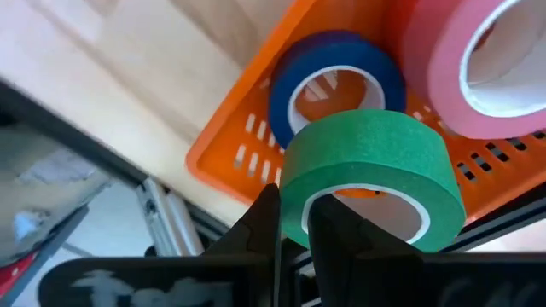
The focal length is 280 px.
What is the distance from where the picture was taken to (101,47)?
13.4 cm

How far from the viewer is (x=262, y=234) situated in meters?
0.068

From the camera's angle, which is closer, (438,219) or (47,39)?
(438,219)

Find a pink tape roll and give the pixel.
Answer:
[486, 68]

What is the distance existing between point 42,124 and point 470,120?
0.685 ft

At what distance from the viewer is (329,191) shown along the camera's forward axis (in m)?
0.087

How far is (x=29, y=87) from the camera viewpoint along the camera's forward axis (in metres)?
0.146

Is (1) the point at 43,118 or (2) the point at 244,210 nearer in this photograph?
(1) the point at 43,118

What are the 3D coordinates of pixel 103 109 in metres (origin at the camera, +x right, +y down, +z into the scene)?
(-0.094, -0.024, 0.154)

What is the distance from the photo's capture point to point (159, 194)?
17.8 cm

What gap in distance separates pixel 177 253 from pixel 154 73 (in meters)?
0.102

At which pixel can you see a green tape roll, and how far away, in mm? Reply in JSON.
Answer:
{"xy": [367, 162], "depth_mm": 77}

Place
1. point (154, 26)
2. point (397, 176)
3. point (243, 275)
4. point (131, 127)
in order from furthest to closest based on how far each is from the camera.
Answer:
1. point (131, 127)
2. point (154, 26)
3. point (397, 176)
4. point (243, 275)

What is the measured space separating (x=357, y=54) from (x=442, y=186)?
2.26 inches

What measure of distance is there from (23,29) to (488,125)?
202 mm

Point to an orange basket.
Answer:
(257,128)

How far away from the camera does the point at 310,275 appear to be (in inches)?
8.07

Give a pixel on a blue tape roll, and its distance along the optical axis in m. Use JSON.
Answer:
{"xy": [337, 78], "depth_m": 0.138}

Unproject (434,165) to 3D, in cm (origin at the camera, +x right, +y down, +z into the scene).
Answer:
(4.7, 0.4, 8.1)

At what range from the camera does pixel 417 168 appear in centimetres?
7.8

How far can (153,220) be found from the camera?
7.03 inches
